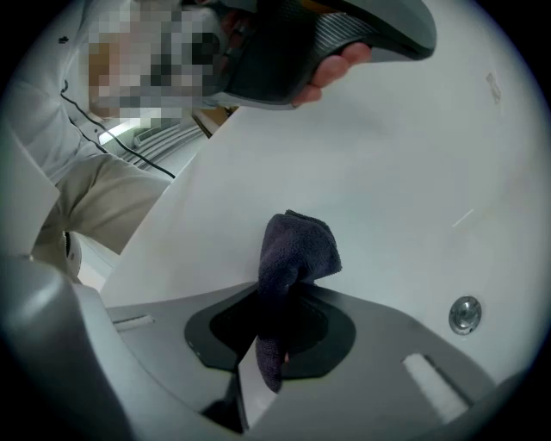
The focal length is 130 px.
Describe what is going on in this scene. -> A gripper at the bottom of the view holds a dark cloth against a smooth white surface with a metal fitting on it. At the top, a hand holds a dark device, and part of it is pixelated. A person in light-coloured clothes is partly visible on the left.
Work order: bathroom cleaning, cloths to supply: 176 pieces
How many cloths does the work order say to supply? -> 176 pieces
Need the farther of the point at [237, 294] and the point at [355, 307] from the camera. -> the point at [237, 294]
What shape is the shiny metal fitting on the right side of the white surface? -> The metal fitting is round.
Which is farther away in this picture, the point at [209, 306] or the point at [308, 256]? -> the point at [308, 256]
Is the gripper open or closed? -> Closed, gripping something
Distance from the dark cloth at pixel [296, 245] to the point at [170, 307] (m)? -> 0.086 m
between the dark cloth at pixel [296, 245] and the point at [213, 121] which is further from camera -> the point at [213, 121]
